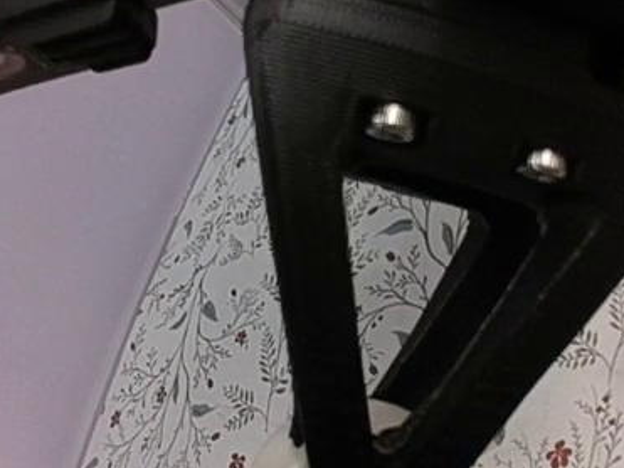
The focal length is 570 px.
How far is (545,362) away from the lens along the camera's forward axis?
7.8 centimetres

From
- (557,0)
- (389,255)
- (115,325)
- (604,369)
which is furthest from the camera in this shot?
(115,325)

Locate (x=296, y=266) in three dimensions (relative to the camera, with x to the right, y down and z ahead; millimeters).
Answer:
(-2, 4, 73)

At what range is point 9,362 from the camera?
1.718 ft

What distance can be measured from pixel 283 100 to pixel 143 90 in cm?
64.2

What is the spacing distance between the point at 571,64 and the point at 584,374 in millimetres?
253

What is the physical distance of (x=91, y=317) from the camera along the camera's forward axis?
23.39 inches

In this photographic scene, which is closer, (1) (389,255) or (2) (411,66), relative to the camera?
(2) (411,66)

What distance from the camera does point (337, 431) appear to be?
79 millimetres

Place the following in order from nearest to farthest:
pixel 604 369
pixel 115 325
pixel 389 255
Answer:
pixel 604 369
pixel 389 255
pixel 115 325

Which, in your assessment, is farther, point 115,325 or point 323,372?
point 115,325

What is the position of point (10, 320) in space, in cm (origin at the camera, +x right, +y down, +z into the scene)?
(-30.9, 8.8, 53.0)

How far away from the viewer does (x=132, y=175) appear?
25.24 inches

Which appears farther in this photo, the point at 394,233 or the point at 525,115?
the point at 394,233

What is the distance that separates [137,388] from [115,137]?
28.1 centimetres

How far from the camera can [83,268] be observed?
1.940 ft

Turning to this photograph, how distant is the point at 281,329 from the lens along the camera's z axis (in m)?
0.442

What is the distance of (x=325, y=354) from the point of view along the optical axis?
0.249ft

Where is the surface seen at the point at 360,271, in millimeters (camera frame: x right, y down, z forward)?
(36, 28, 418)

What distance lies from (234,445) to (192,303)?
16.7 centimetres

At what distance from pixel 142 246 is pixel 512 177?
61.3 centimetres

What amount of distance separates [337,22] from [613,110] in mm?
37

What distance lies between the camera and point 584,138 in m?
0.067
